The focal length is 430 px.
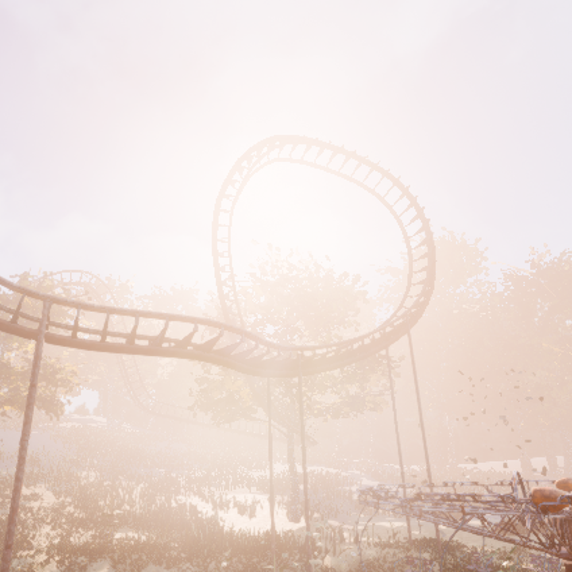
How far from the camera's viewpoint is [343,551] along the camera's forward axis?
1970 cm

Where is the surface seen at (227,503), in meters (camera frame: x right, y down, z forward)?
(-4.46, 16.44, 30.86)

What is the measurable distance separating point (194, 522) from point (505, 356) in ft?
174

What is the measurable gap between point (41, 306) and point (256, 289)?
49.3 ft

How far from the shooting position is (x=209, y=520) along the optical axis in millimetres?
25252

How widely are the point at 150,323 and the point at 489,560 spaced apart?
69.3m

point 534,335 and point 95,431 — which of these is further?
point 534,335

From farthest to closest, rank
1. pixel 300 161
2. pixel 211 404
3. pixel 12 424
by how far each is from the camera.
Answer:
pixel 12 424, pixel 211 404, pixel 300 161

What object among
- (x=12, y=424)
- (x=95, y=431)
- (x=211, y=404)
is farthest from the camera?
(x=95, y=431)

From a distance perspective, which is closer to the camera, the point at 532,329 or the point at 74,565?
the point at 74,565

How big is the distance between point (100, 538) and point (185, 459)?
3264 cm

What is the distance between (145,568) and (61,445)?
35353 mm

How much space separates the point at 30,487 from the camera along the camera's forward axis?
30.4m

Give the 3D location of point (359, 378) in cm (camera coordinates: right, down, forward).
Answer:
(542, 710, 3232)

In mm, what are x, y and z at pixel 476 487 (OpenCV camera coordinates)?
(22376, 24044, 50547)

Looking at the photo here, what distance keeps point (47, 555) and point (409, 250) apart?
25312 millimetres

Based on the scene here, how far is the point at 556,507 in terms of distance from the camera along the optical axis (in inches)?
297

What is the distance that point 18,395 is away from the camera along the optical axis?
26739mm

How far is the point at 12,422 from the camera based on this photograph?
170 ft

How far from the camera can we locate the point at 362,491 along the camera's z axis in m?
11.4

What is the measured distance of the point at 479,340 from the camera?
7225cm

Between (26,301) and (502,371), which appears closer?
(26,301)

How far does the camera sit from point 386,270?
7874cm
